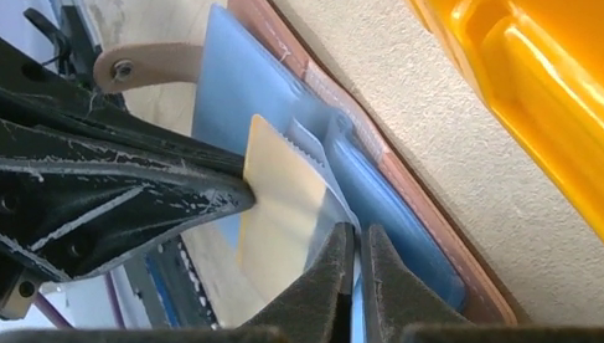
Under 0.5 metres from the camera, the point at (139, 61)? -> yes
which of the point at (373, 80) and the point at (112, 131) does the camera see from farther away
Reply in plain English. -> It would be the point at (112, 131).
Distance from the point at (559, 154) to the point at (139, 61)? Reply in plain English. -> ~0.20 metres
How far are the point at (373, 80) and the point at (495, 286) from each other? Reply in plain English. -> Best guess: 0.07 metres.
